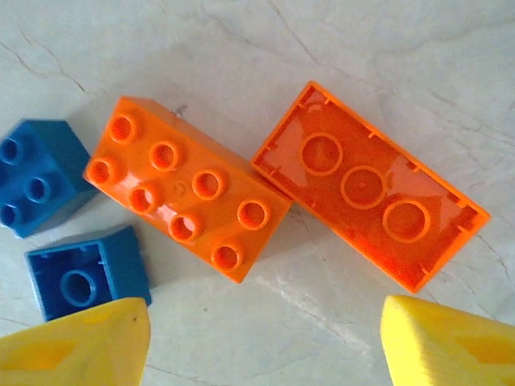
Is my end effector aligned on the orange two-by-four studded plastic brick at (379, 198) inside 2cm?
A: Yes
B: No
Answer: B
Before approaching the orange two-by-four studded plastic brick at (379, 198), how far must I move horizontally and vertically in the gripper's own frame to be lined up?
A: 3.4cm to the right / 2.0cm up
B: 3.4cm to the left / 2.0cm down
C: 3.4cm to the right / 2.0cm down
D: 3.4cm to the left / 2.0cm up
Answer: A
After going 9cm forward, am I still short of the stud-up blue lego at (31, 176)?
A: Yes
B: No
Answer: B
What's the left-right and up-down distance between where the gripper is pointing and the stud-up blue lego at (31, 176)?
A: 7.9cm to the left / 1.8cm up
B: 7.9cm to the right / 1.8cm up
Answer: A
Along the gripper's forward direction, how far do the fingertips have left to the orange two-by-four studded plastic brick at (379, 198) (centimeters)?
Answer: 2.6cm
